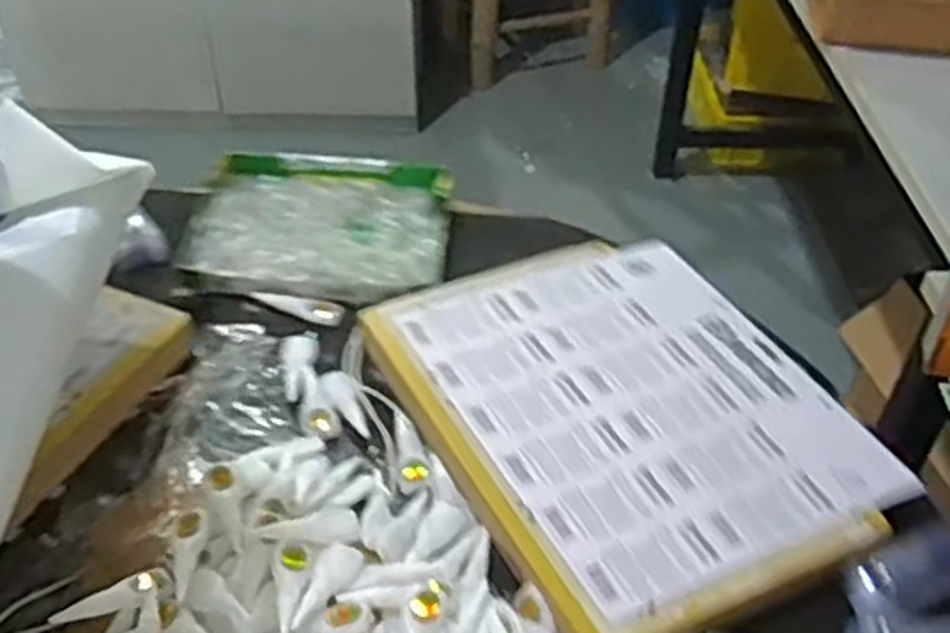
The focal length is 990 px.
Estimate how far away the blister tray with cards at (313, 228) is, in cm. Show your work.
Endpoints: (189, 219), (448, 247)
True size ≈ 27.7 cm
Size in pixels = √((448 - 189)² + (247 - 219)²) = 261 px
Depth = focal length · true size / size in pixels = 990 · 27.7 / 261 = 105.1 cm
